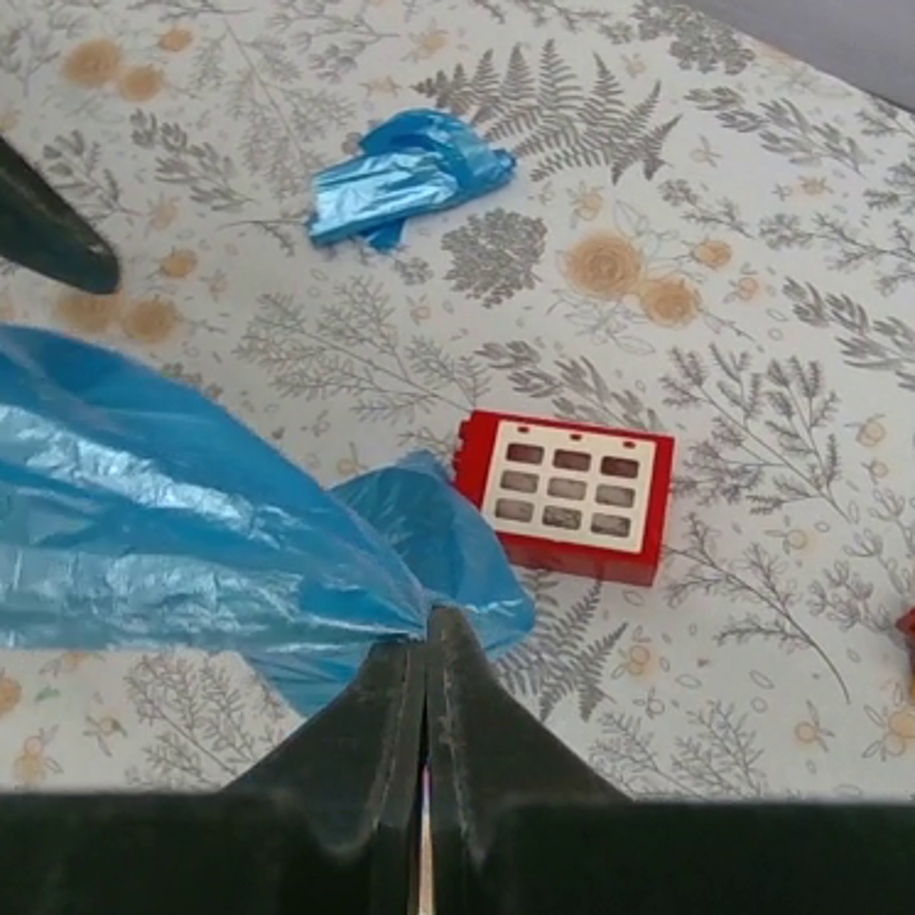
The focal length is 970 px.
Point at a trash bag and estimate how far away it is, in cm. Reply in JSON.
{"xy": [13, 489], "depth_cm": 14.3}
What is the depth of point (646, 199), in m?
0.531
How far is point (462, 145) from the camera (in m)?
0.520
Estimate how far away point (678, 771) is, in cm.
42.2
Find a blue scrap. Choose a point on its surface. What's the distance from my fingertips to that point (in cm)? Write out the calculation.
Where the fingertips would meet: pixel (428, 630), depth ≈ 14.9 cm
Blue scrap: pixel (423, 163), depth ≈ 52.4 cm
Forward = object depth - fingertip depth = 52.4 - 14.9 = 37.5 cm
Right of the fingertips ≈ -0.6 cm
Down from the fingertips ≈ -20.6 cm
Total distance = √(forward² + right² + down²) = √(37.5² + (-0.6)² + (-20.6)²) = 42.8 cm
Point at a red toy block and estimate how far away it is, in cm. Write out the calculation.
Pixel: (575, 496)
Opposite edges: (549, 567), (570, 424)
Size in pixels = √((570 - 549)² + (567 - 424)²) = 145 px
Real size ≈ 6.7 cm
Distance = focal length · real size / size in pixels = 970 · 6.7 / 145 = 44.8 cm
